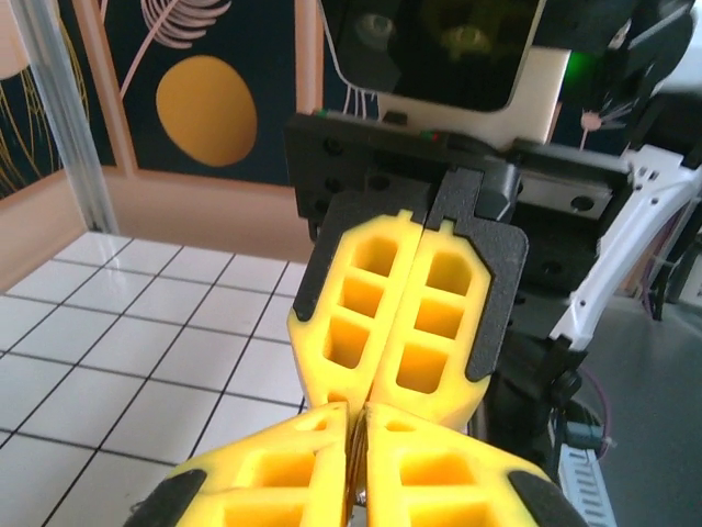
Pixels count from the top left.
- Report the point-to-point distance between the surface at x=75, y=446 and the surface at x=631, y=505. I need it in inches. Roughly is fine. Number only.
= 23
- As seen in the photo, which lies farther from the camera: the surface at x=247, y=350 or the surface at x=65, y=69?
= surface at x=65, y=69
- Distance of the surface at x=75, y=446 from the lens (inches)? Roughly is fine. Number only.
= 18
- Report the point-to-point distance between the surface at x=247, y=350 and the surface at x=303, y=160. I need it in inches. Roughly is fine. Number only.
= 19
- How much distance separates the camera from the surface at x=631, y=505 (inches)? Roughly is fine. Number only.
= 17
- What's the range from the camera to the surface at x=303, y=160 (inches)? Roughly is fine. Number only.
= 5
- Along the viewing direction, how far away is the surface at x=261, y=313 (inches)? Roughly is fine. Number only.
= 26
